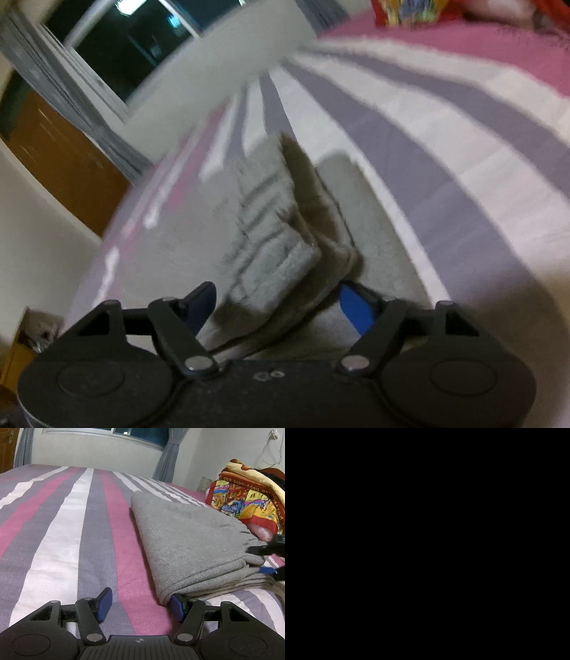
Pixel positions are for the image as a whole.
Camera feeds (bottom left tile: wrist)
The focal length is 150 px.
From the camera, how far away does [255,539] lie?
0.800 feet

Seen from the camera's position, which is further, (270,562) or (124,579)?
(270,562)

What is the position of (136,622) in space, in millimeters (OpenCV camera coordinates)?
(-5, 68, 121)

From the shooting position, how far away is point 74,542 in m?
0.197

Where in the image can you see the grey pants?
[191, 545]

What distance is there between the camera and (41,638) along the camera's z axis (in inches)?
1.90

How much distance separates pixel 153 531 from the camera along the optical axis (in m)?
0.200

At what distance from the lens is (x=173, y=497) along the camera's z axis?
64.5 cm

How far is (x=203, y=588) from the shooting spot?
0.439ft

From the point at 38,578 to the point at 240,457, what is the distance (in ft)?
6.097

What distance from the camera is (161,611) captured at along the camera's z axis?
0.448 ft

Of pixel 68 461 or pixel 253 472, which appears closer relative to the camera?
pixel 253 472

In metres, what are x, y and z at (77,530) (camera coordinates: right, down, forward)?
(-0.102, -0.022, 0.224)

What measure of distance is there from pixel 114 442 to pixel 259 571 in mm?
1981

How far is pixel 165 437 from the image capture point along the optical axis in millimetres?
1732

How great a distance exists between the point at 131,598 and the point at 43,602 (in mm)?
86

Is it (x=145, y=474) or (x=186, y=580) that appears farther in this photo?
(x=145, y=474)

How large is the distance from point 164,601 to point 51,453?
6.558 ft
